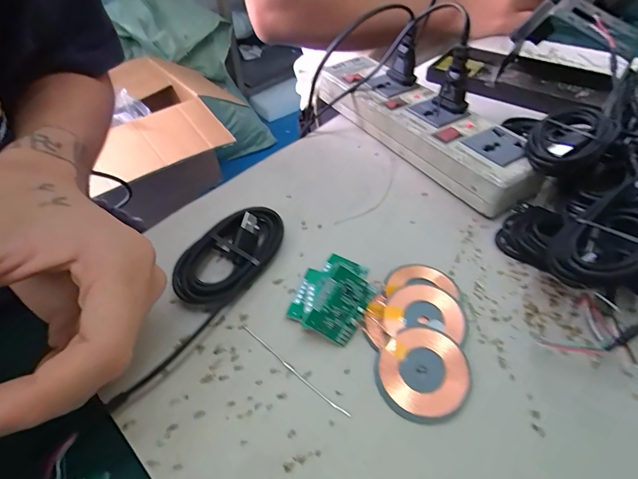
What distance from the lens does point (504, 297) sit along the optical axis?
190mm

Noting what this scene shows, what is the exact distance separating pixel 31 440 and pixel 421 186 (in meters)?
0.257

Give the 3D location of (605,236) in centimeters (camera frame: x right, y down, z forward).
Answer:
(14.8, -0.2, 18.0)

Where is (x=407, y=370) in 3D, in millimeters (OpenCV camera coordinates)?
(41, 61, 164)

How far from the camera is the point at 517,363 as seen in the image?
6.52 inches

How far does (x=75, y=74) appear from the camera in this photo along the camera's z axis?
0.951 ft

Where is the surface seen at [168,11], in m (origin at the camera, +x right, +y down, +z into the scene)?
(-0.533, -0.812, 1.266)

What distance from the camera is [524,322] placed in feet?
0.590

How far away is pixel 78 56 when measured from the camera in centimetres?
28.7

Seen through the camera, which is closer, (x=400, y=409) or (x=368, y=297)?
(x=400, y=409)

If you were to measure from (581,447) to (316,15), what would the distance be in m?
0.476

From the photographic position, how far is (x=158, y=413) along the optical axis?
0.527 ft

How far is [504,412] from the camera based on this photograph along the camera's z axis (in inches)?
6.01

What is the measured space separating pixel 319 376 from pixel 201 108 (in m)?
0.877

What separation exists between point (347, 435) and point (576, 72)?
39.7cm

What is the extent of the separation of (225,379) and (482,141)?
0.714 feet

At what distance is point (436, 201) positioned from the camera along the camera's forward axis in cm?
24.8

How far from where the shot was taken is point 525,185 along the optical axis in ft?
0.732

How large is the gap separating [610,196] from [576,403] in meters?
0.124

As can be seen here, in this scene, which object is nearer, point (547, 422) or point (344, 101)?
point (547, 422)

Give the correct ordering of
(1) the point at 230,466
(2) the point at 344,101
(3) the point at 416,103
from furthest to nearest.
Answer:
1. (2) the point at 344,101
2. (3) the point at 416,103
3. (1) the point at 230,466

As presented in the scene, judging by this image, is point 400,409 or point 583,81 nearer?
point 400,409

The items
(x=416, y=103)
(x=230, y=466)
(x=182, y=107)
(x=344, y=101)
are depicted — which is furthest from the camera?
(x=182, y=107)
